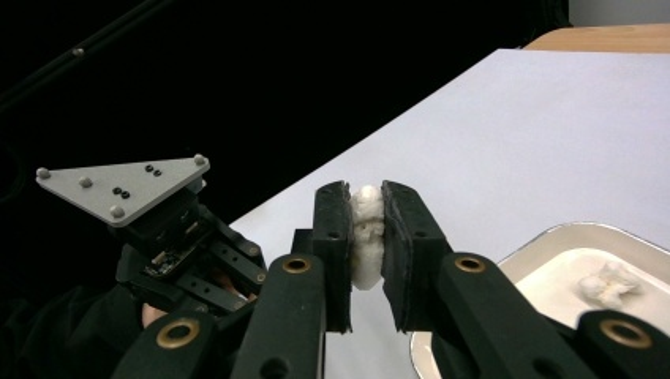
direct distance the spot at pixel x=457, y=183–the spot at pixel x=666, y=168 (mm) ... 151
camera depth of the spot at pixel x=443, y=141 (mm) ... 416
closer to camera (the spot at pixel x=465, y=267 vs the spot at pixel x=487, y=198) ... spot at pixel x=465, y=267
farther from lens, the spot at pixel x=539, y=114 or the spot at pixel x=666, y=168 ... spot at pixel x=539, y=114
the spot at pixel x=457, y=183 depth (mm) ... 343
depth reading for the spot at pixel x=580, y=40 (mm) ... 491
